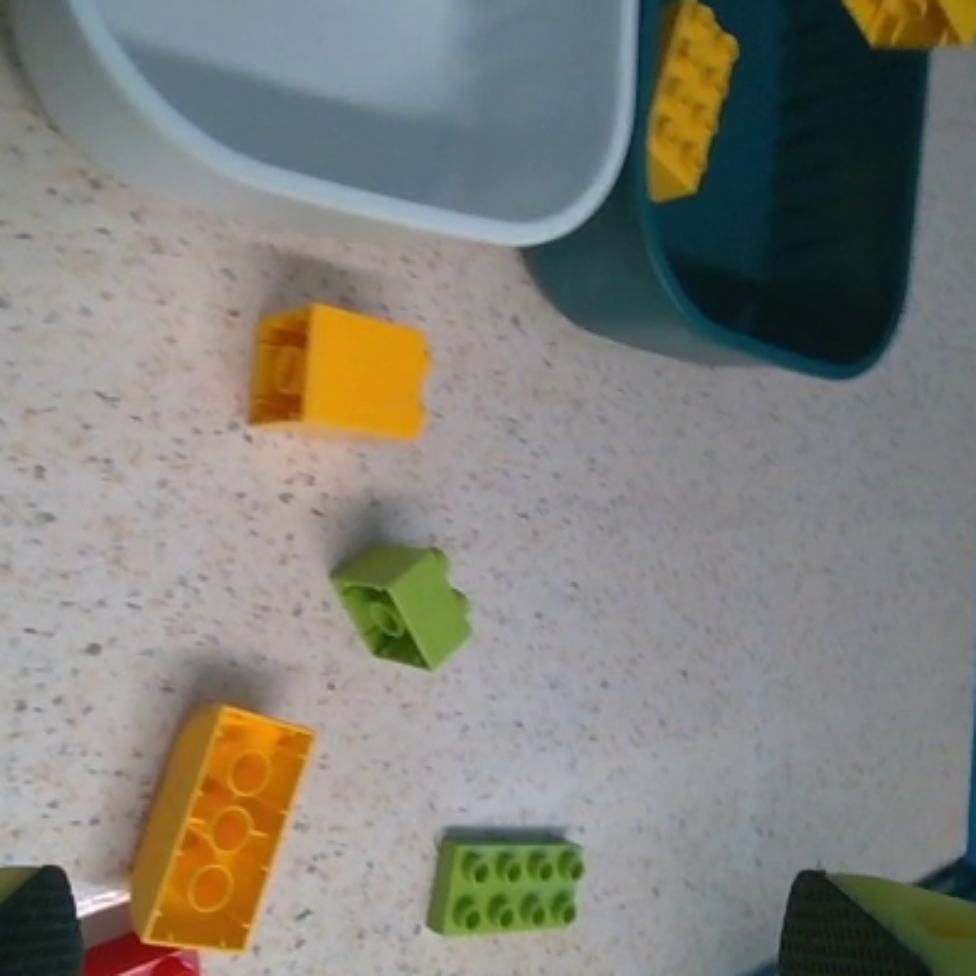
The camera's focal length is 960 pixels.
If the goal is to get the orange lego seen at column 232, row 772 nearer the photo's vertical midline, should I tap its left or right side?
left
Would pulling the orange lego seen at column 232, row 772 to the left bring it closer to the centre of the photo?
no
